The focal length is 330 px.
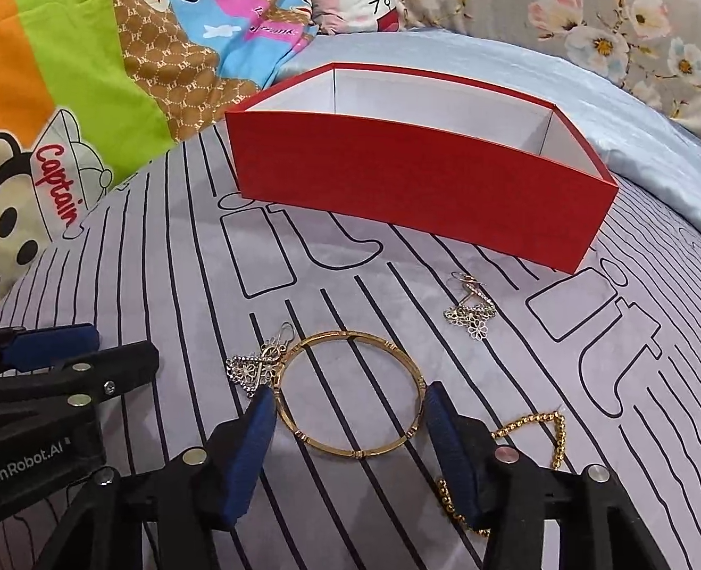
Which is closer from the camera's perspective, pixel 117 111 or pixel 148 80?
pixel 117 111

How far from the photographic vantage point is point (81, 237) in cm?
19.9

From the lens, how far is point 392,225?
195mm

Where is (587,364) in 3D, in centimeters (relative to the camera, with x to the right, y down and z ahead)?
(11.9, 3.7, 13.1)

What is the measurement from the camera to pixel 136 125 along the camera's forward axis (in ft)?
0.908

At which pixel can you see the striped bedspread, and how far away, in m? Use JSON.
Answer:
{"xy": [190, 272], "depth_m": 0.170}

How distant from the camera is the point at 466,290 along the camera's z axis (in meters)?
0.162

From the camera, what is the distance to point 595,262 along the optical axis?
179 millimetres

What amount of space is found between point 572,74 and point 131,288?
44.15 inches

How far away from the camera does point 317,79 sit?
0.880ft

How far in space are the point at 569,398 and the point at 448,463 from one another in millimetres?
82

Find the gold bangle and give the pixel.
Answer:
(349, 333)

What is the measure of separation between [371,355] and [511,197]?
0.108m

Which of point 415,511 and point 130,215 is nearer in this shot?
point 415,511

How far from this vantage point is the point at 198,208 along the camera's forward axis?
0.688 feet

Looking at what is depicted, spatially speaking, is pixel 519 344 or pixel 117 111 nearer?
pixel 519 344

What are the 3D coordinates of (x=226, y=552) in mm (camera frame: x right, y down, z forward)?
(-44, 93, 82)

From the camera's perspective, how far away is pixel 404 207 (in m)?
0.184

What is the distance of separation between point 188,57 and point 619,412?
22.37 inches
